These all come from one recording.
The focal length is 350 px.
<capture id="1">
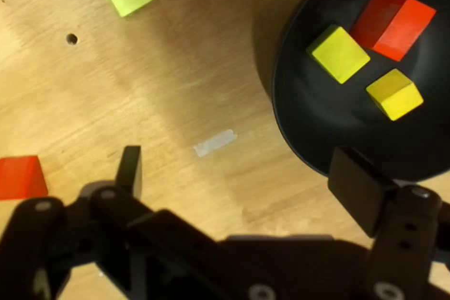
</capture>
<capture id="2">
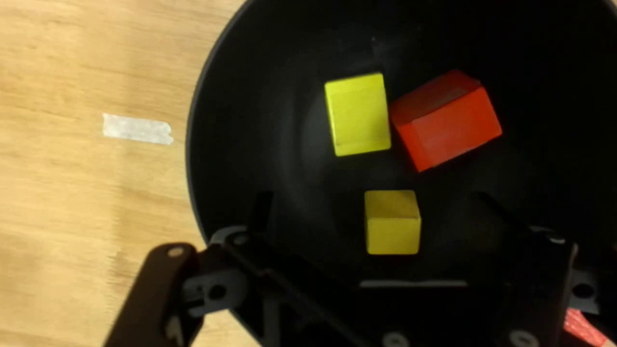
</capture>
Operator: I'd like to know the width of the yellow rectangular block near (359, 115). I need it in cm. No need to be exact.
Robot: 3cm.
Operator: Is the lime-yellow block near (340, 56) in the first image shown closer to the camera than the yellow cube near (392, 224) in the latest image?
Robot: No.
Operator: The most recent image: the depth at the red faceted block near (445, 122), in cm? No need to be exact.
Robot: 16cm.
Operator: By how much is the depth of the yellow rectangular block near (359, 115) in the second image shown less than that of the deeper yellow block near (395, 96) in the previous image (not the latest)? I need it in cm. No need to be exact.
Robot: 11cm.
